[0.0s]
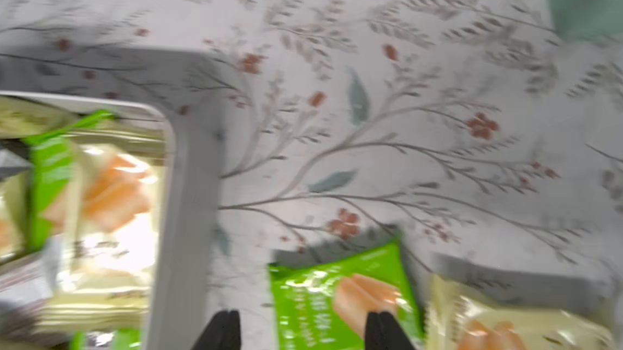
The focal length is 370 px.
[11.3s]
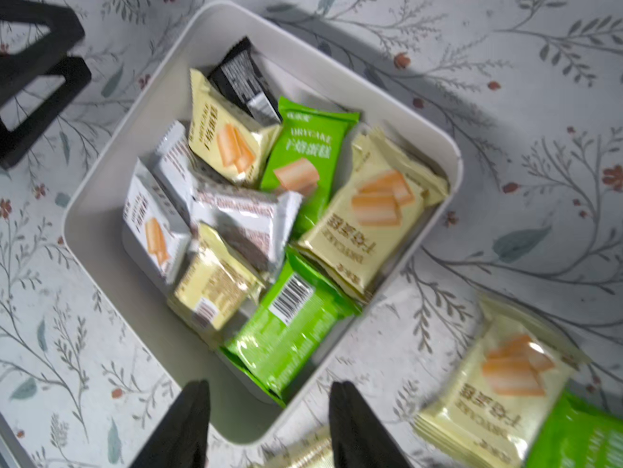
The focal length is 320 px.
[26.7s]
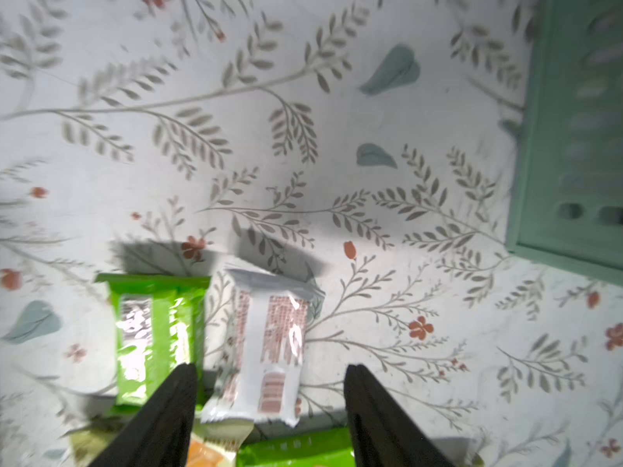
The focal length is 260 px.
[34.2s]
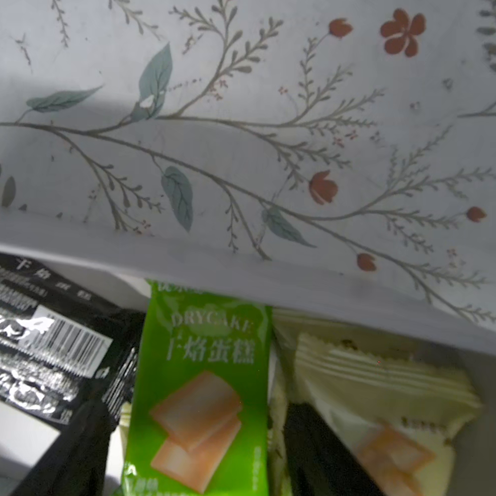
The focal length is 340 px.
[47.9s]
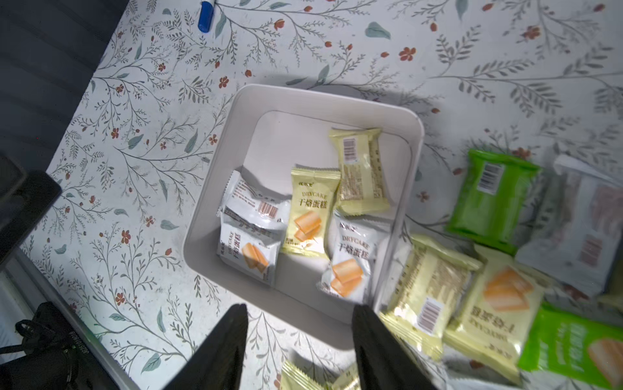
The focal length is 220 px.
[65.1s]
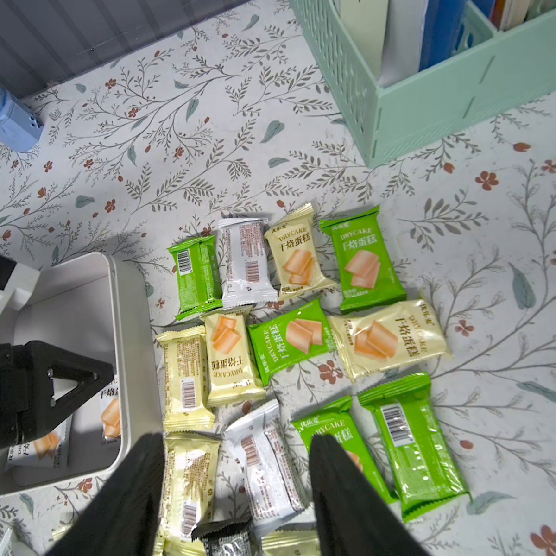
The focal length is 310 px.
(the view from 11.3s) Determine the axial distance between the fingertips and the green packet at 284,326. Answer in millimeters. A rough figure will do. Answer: About 75 mm.
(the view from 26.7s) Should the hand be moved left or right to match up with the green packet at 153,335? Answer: Pretty sure it's left.
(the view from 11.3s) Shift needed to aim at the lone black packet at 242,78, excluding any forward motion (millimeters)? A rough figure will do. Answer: It needs 24 mm left and 68 mm up.
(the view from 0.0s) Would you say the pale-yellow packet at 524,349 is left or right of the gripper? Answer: For the pale-yellow packet at 524,349, it's right.
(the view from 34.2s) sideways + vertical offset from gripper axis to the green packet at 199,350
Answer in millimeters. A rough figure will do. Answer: Slide 1 mm left and 7 mm up.
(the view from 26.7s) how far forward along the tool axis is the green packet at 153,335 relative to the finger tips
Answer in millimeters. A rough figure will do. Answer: 33 mm ahead.
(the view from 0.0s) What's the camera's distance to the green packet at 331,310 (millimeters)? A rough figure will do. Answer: Close to 186 mm.
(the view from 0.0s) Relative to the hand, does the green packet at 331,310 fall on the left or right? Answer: Right, judging by the image.
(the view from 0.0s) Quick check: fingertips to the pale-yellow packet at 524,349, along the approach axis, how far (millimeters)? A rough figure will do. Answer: 46 mm.
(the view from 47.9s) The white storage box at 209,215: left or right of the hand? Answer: I'd say left.
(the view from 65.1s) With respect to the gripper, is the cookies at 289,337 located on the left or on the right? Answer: Right, judging by the image.
